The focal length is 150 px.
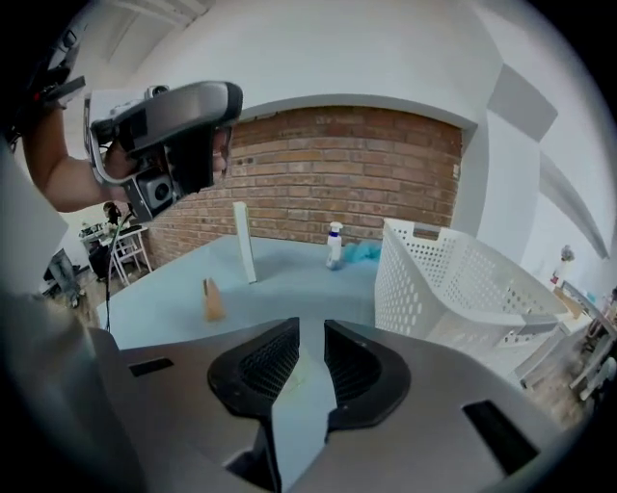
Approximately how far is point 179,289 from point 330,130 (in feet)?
2.83

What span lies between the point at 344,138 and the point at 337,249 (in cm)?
51.1

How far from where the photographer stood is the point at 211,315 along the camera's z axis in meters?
0.28

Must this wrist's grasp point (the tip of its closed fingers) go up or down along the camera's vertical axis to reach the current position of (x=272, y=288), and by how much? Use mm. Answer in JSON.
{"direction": "down", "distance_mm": 69}

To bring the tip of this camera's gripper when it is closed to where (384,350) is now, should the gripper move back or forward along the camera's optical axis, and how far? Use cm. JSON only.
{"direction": "back", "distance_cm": 4.9}

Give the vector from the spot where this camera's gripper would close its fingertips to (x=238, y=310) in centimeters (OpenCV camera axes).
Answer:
(-16.3, 10.4, 21.9)

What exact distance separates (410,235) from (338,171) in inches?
17.25

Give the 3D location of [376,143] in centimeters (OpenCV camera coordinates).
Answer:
(30.8, -45.9, 52.9)

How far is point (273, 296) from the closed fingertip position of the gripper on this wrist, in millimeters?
301

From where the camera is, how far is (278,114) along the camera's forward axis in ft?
1.88

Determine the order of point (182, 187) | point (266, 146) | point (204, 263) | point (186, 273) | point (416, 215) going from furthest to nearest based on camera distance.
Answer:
point (266, 146) > point (416, 215) > point (204, 263) > point (186, 273) > point (182, 187)

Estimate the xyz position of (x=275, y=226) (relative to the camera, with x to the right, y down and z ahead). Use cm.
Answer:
(-17.9, -11.6, 80.1)

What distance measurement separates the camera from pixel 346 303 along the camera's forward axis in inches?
14.29

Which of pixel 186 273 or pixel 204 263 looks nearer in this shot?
pixel 186 273

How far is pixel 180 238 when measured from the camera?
1.09 m

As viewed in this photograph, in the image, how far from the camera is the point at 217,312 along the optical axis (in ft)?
0.96

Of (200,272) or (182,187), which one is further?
(200,272)

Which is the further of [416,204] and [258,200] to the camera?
[258,200]

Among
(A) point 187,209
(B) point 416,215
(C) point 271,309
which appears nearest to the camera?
(C) point 271,309

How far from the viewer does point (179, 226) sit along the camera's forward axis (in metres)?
1.04

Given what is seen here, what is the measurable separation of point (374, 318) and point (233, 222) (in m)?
0.90

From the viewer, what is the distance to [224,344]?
62mm

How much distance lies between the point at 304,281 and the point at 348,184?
0.48 meters

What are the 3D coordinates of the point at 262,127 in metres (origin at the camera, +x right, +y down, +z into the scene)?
(-0.231, -0.627, 0.615)

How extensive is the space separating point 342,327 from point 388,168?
0.71 m

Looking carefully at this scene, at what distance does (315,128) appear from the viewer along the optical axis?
0.57m

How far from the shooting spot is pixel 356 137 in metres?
0.54
